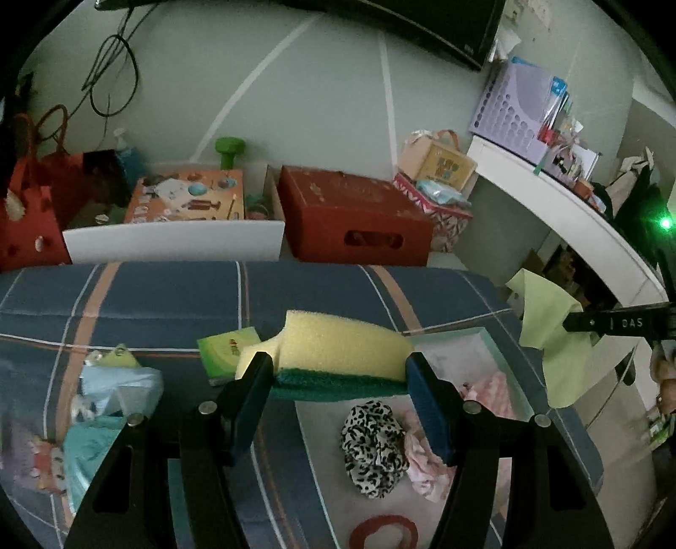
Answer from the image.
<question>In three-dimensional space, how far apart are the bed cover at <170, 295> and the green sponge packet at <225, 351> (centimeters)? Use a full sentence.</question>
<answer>The distance from the bed cover at <170, 295> to the green sponge packet at <225, 351> is 12 centimeters.</answer>
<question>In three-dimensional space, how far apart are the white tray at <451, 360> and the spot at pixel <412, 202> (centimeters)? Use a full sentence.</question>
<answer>The distance from the white tray at <451, 360> to the spot at pixel <412, 202> is 48 centimeters.</answer>
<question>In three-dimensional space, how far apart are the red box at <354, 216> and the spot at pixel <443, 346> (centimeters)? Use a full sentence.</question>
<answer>The distance from the red box at <354, 216> to the spot at pixel <443, 346> is 30 centimeters.</answer>
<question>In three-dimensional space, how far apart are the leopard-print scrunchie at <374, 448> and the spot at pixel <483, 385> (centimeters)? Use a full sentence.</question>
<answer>The distance from the leopard-print scrunchie at <374, 448> to the spot at pixel <483, 385> is 15 centimeters.</answer>
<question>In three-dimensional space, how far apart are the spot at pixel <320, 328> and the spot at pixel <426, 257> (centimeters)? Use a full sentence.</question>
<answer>The distance from the spot at pixel <320, 328> to the spot at pixel <426, 257> is 58 centimeters.</answer>
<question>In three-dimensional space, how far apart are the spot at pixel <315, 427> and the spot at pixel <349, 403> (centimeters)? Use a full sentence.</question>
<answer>The distance from the spot at pixel <315, 427> to the spot at pixel <349, 403> is 5 centimeters.</answer>
